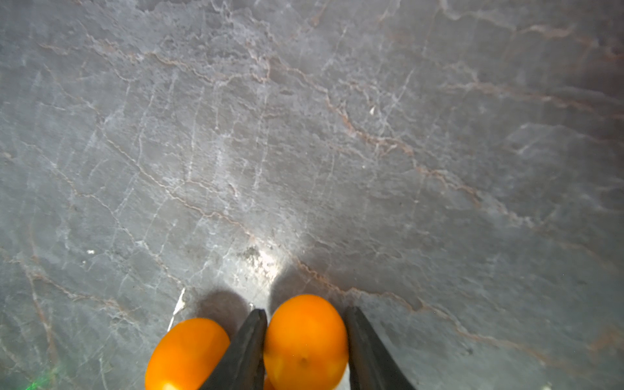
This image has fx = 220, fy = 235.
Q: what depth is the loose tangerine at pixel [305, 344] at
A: 74 mm
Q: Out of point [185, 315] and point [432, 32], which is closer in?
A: point [432, 32]
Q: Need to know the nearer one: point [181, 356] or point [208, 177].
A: point [181, 356]
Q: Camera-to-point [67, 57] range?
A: 117 mm
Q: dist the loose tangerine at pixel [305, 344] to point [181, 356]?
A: 51 mm
